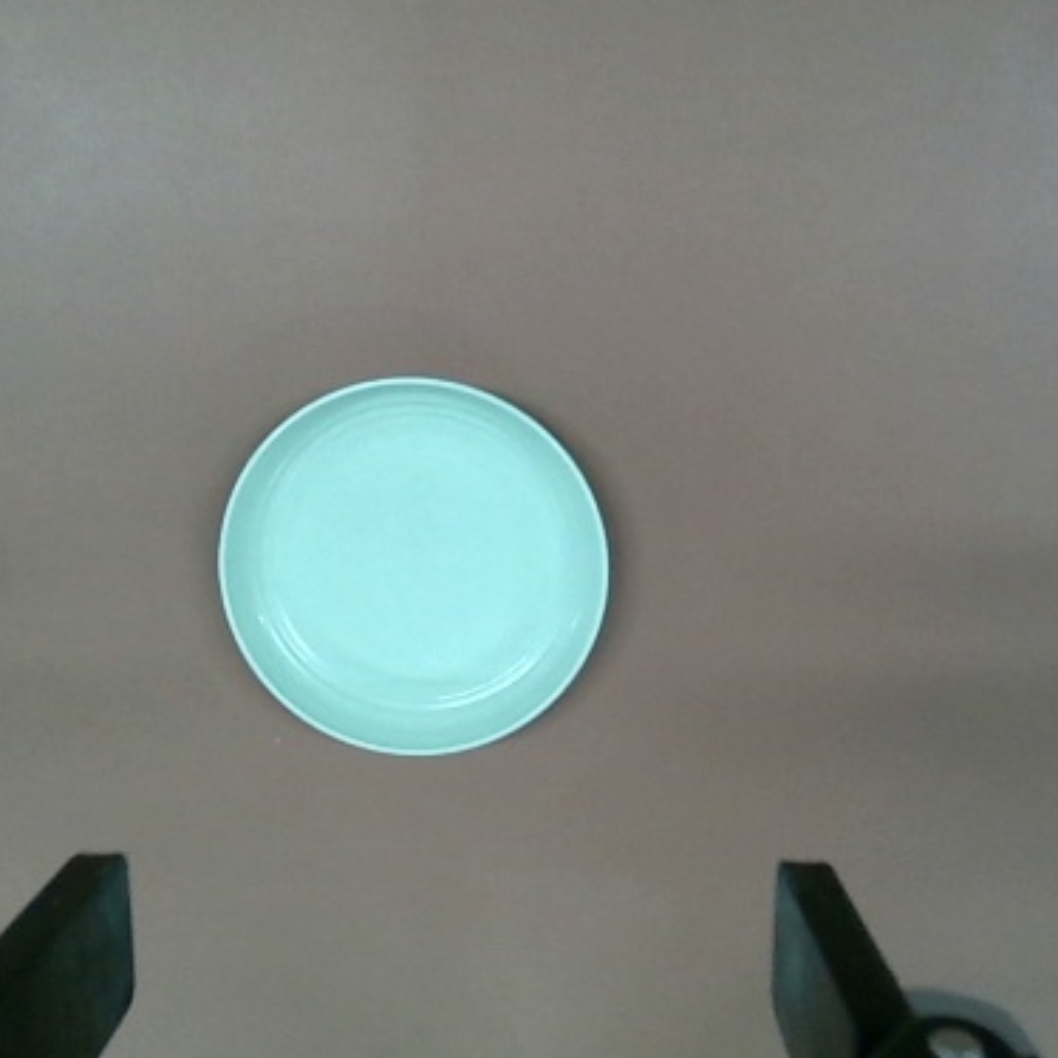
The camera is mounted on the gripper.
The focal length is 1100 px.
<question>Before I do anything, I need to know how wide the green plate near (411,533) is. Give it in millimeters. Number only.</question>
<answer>198</answer>
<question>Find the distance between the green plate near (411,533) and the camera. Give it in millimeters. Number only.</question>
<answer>576</answer>
